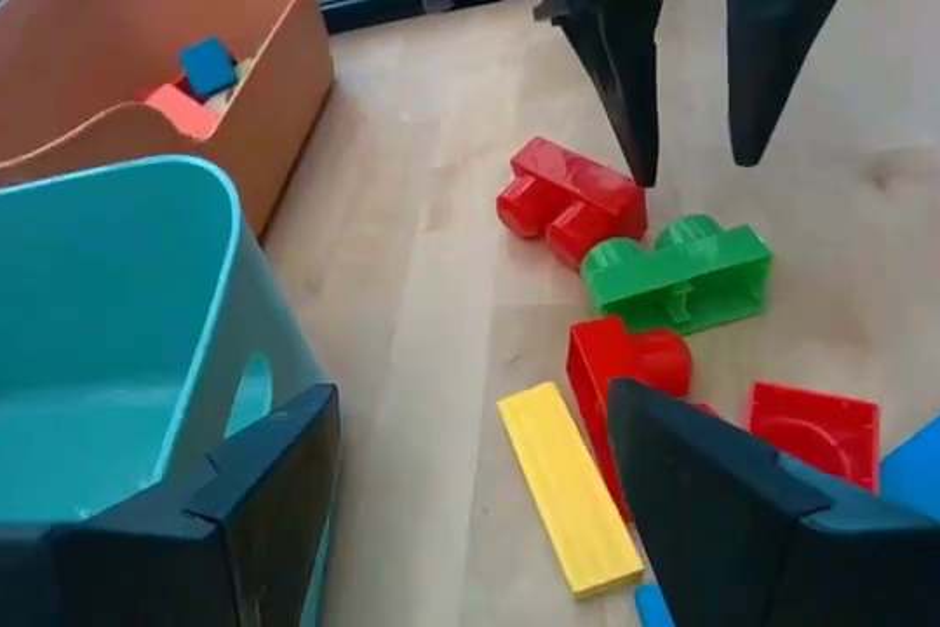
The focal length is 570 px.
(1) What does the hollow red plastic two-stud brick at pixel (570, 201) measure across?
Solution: approx. 59 millimeters
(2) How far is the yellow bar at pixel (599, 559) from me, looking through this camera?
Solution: approx. 175 millimeters
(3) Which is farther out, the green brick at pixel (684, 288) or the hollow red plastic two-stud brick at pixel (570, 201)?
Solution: the hollow red plastic two-stud brick
